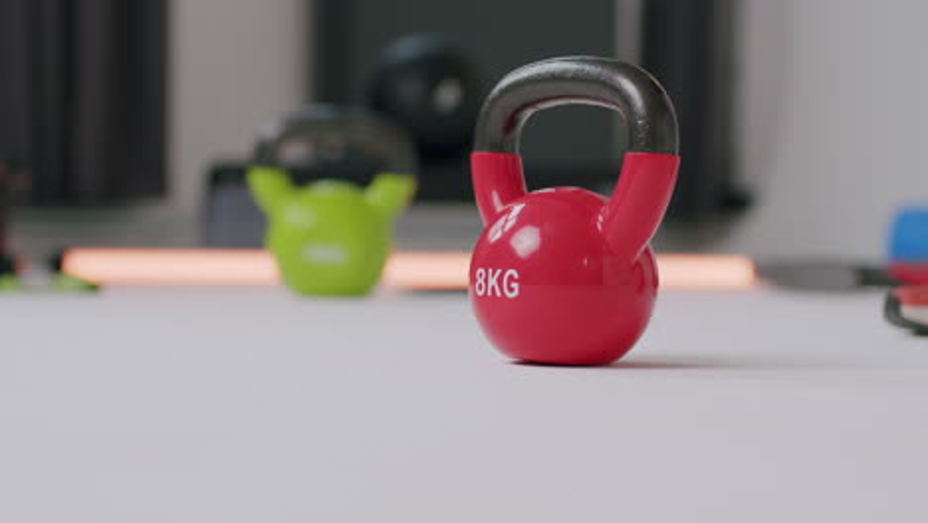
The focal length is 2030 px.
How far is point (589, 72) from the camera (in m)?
1.47
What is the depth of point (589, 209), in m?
1.51
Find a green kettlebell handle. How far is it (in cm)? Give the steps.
Location: (338, 129)
Opposite edges: (260, 129), (413, 143)
Size in pixels = sqrt((413 - 260)^2 + (143 - 129)^2) = 154 px
True size: about 17.3 cm
Distance = focal length * true size / size in pixels = 2030 * 17.3 / 154 = 228.0 cm
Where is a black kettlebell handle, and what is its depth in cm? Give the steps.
Location: (583, 92)
Opposite edges: (484, 102), (673, 105)
Size in pixels = sqrt((673 - 484)^2 + (105 - 102)^2) = 189 px
True size: about 13.6 cm
Distance = focal length * true size / size in pixels = 2030 * 13.6 / 189 = 146.1 cm
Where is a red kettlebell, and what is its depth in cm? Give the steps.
Location: (572, 232)
Opposite edges: (552, 363), (591, 58)
Size in pixels = sqrt((591 - 552)^2 + (363 - 58)^2) = 307 px
True size: about 22.7 cm
Distance = focal length * true size / size in pixels = 2030 * 22.7 / 307 = 150.1 cm
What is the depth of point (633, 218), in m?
1.48
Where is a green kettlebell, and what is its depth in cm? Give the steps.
Location: (328, 207)
Opposite edges: (322, 294), (342, 109)
Size in pixels = sqrt((342 - 322)^2 + (294 - 109)^2) = 186 px
True size: about 19.9 cm
Distance = focal length * true size / size in pixels = 2030 * 19.9 / 186 = 217.2 cm
